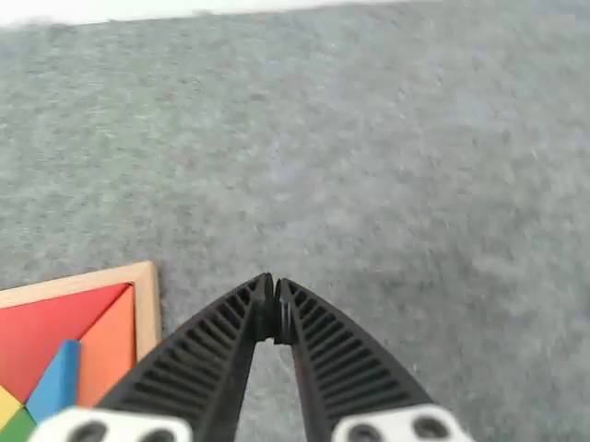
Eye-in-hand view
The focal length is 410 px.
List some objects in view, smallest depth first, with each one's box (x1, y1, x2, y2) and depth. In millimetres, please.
- yellow puzzle piece: [0, 386, 23, 430]; 188 mm
- blue puzzle piece: [26, 340, 80, 424]; 190 mm
- wooden tangram puzzle tray: [0, 262, 161, 442]; 200 mm
- orange triangle puzzle piece: [78, 286, 136, 407]; 200 mm
- orange triangle puzzle piece: [0, 284, 129, 403]; 204 mm

